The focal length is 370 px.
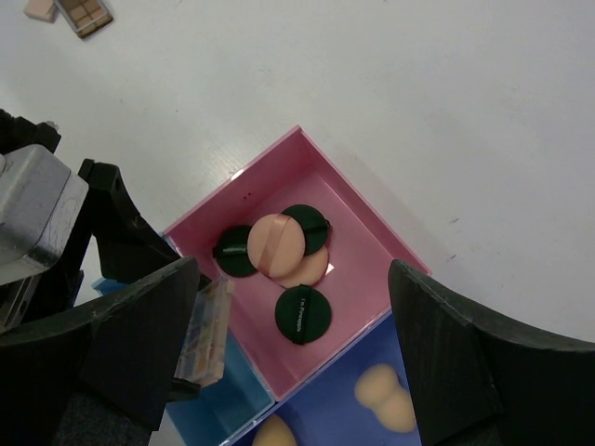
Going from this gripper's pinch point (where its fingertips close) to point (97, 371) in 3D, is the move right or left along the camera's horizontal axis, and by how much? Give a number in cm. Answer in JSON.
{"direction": "left", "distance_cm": 4.0}

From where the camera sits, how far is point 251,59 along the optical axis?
0.433 m

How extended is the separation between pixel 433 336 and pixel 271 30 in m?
0.439

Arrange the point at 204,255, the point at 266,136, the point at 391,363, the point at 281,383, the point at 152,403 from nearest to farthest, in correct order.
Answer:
the point at 152,403 → the point at 281,383 → the point at 391,363 → the point at 204,255 → the point at 266,136

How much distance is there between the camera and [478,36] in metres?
0.402

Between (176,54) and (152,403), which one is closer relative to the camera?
(152,403)

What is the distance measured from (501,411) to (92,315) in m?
0.088

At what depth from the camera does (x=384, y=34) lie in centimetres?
41.8

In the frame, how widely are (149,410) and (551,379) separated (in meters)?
0.102

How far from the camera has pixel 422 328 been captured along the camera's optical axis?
0.345 ft

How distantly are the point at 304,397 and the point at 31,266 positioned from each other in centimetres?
26.1

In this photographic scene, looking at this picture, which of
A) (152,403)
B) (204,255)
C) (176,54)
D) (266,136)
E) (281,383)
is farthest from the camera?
(176,54)

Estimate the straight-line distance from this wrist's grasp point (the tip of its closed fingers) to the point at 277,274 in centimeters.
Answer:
18.5

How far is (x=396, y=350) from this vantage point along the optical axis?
0.325m

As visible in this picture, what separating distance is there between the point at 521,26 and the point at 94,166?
17.57 inches

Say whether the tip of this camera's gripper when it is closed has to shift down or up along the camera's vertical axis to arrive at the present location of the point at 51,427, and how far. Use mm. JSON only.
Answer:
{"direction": "down", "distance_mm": 20}

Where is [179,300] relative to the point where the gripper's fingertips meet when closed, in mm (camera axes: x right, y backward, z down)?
(-39, 20, 9)

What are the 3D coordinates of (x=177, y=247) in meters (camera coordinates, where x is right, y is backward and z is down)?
(-0.109, -0.309, 0.023)

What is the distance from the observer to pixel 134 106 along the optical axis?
43.8cm

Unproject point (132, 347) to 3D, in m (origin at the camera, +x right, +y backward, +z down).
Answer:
(-0.045, -0.095, 0.033)

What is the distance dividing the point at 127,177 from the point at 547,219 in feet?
1.439

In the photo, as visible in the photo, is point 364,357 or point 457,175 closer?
point 364,357

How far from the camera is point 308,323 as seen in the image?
0.331 m

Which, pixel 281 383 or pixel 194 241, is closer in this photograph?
pixel 281 383

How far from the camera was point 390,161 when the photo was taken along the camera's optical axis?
0.376m

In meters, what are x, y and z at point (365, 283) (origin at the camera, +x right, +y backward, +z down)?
(0.056, -0.341, 0.059)

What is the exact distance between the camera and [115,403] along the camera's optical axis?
0.087 metres
